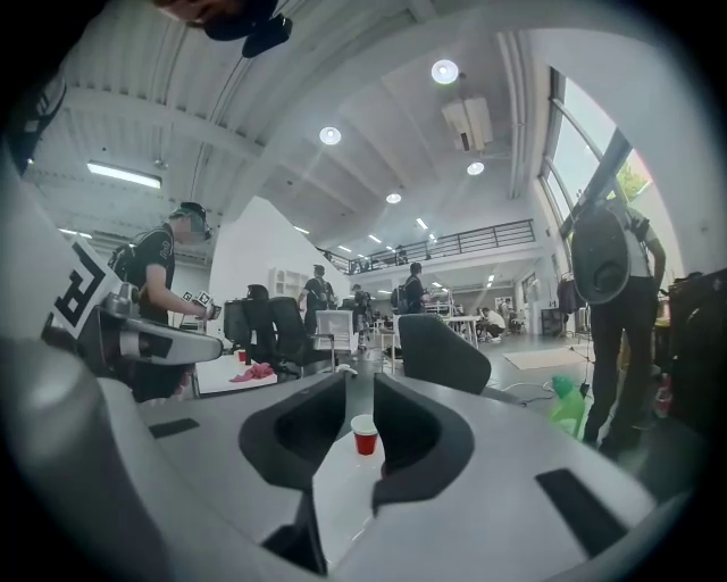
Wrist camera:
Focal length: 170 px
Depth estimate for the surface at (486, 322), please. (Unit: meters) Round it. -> The camera is 4.1 meters from the surface at (486, 322).
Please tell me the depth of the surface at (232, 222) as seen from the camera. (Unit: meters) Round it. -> I'd estimate 2.4 meters.
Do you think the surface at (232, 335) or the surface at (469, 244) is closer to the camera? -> The nearer one is the surface at (232, 335).
